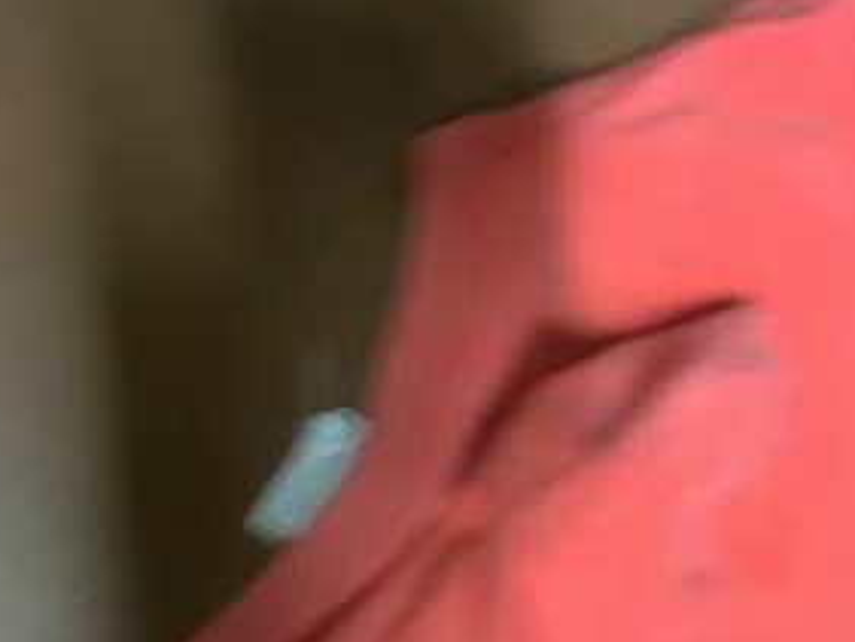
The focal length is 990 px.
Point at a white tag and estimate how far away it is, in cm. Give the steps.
Position in the image: (327, 445)
Edge pixels: (268, 539), (347, 413)
Size in pixels = √((347 − 268)² + (539 − 413)²) = 149 px
Physical size ≈ 3.8 cm
Distance = focal length × physical size ÷ size in pixels = 990 × 3.8 ÷ 149 = 25.2 cm
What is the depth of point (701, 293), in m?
0.31
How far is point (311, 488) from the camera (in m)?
0.25
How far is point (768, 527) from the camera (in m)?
0.31
